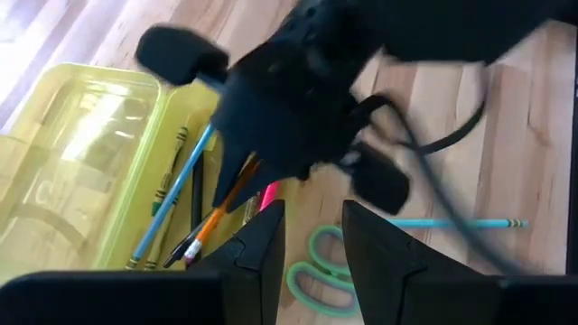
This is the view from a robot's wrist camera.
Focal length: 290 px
### Right or left: which way to slide the gripper toward the blue pencil at (x=486, y=224)?
Right

### fingertips to the blue pencil at (x=486, y=224), forward component along the approach axis only? Use metres.
0.157 m

